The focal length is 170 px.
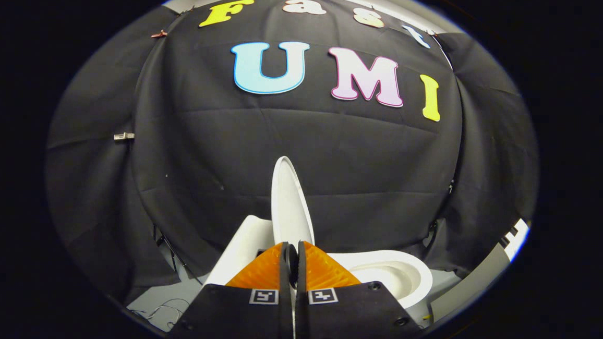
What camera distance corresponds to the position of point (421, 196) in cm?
81.1

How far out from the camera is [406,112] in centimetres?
68.0

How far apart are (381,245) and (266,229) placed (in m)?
0.81

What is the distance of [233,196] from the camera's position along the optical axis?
69.3 centimetres

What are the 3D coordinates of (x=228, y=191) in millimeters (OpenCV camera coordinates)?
(-315, 105, 684)

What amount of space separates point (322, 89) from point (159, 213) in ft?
3.54

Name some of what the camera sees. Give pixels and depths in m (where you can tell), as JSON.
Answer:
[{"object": "open toilet bowl", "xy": [399, 278], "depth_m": 0.462}, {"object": "white toilet lid", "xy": [290, 200]}, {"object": "white tank", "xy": [243, 242], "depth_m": 0.360}, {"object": "grey floor", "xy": [165, 299]}]

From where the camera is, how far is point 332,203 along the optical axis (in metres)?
0.75

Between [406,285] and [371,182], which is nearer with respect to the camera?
[406,285]

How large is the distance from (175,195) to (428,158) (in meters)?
1.36

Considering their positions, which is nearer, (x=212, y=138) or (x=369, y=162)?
(x=212, y=138)

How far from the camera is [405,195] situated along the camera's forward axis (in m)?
0.79

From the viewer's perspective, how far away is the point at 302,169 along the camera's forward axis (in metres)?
0.70

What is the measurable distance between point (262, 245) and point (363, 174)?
0.56 metres

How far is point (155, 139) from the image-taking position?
0.57 metres

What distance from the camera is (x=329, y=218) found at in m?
0.77

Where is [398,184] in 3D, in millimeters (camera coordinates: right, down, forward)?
(497, 82, 771)

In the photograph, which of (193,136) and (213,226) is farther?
(213,226)
